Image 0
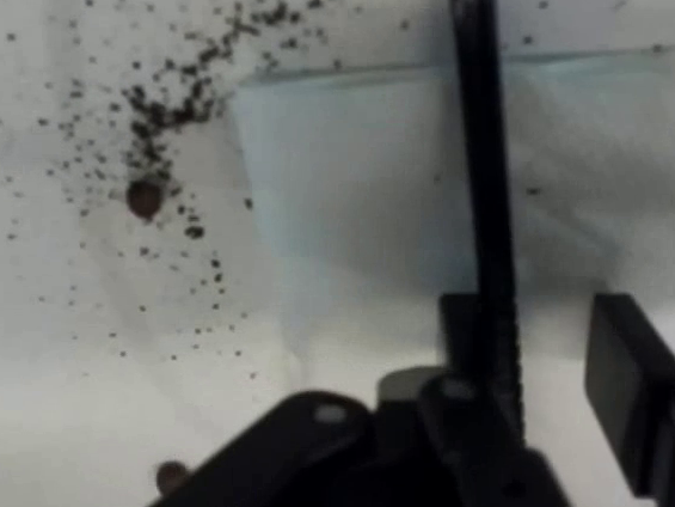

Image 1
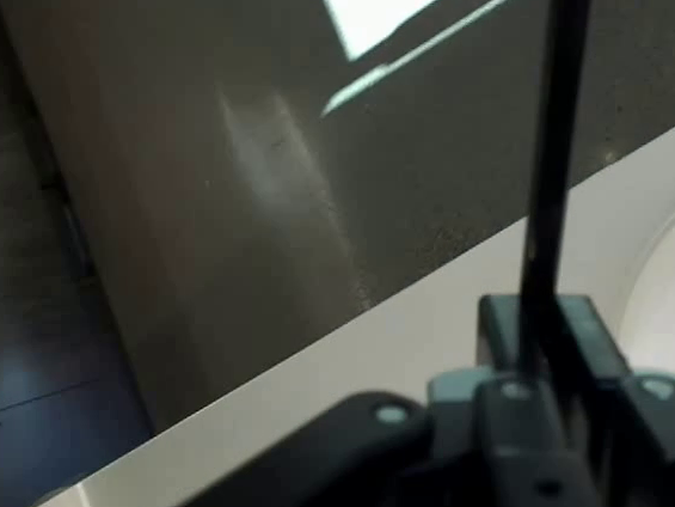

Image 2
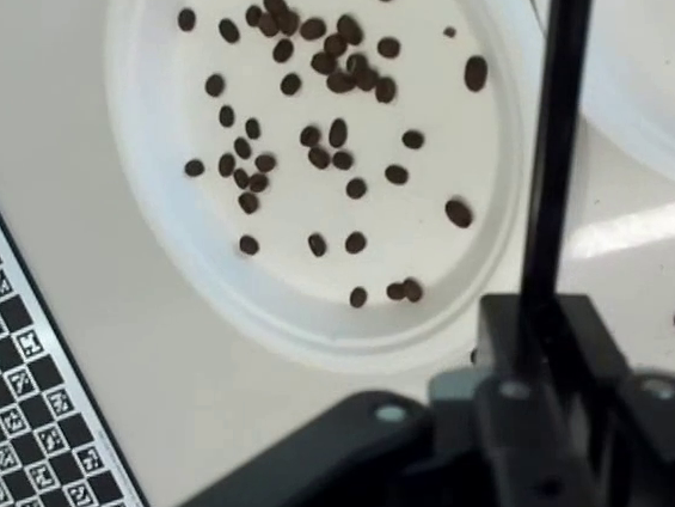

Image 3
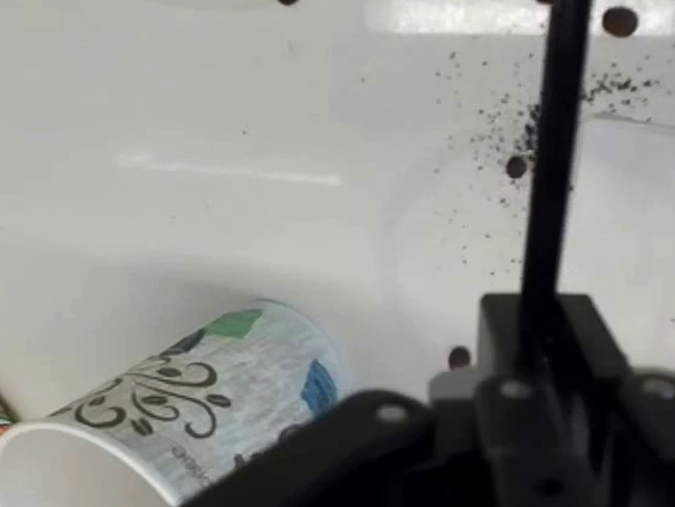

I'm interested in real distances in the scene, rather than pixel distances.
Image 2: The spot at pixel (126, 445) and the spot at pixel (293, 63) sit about 27.9cm from each other.
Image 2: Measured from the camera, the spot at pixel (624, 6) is 28.1cm away.
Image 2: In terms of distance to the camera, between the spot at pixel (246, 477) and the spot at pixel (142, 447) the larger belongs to the spot at pixel (142, 447).
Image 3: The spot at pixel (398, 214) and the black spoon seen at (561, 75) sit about 17.2cm from each other.
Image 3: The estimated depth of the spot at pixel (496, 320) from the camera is 15.7cm.
